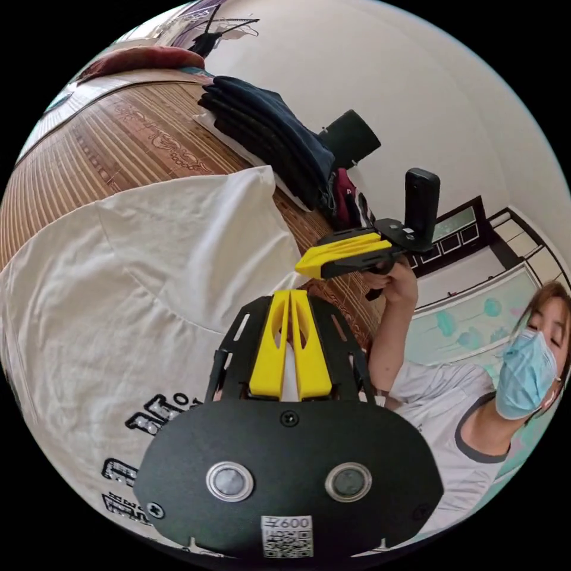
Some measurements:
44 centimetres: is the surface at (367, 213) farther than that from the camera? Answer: Yes
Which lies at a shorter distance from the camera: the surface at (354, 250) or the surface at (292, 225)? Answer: Of the surface at (292, 225) and the surface at (354, 250), the one nearer the lens is the surface at (354, 250).
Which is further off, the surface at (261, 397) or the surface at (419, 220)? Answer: In terms of distance to the camera, between the surface at (261, 397) and the surface at (419, 220) the larger belongs to the surface at (419, 220).
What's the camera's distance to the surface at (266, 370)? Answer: The estimated depth of the surface at (266, 370) from the camera is 7.0 centimetres.
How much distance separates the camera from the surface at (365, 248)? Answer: From the lens, the surface at (365, 248) is about 16.6 centimetres away.
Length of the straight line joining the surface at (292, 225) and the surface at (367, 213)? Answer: Measured in 3D, the distance from the surface at (292, 225) to the surface at (367, 213) is 41.0 centimetres.
